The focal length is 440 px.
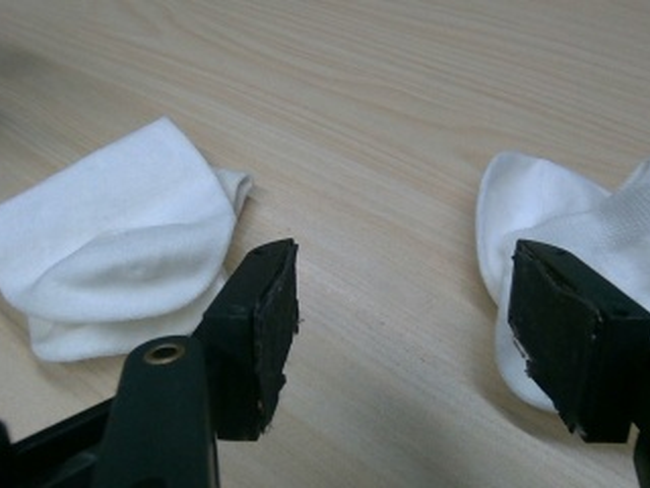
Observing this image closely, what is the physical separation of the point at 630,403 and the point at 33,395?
0.526ft

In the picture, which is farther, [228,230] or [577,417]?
[228,230]

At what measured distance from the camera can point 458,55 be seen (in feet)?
0.817

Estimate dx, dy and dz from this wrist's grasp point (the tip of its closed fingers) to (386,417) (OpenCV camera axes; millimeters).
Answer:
(0, 46, 21)

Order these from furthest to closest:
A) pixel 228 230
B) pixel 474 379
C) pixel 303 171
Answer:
pixel 303 171 > pixel 228 230 > pixel 474 379

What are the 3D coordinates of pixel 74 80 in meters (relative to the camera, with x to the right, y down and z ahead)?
(-0.135, -0.089, 0.251)

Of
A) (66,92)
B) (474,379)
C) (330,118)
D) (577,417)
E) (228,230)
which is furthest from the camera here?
(66,92)

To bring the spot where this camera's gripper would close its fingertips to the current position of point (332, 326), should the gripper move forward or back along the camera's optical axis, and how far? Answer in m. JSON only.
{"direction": "forward", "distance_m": 0.040}

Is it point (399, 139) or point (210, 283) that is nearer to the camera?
point (210, 283)

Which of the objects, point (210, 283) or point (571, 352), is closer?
point (571, 352)

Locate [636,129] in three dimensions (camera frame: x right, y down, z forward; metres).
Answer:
(0.155, -0.057, 0.204)

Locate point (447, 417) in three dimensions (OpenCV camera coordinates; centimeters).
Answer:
(3.7, 5.3, 13.0)

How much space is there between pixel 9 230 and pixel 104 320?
0.178 ft

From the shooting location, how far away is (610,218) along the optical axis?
14.4 centimetres

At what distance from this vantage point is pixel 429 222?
6.94 inches

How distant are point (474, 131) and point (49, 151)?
200mm

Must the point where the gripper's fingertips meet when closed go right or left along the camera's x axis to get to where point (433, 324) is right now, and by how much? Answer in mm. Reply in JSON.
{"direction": "right", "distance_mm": 18}

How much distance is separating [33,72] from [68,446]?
0.260 meters

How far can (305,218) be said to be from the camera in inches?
7.15

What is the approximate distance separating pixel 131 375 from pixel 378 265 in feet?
0.366

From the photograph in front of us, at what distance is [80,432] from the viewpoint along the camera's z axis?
65 mm

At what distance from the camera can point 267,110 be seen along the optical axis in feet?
0.740

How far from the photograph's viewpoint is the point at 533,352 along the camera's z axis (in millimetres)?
82

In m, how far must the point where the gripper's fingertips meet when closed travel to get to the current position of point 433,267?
0.056

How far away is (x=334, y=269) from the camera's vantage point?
0.543ft

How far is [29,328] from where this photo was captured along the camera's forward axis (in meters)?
0.152

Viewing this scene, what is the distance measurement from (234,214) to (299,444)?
0.086 metres
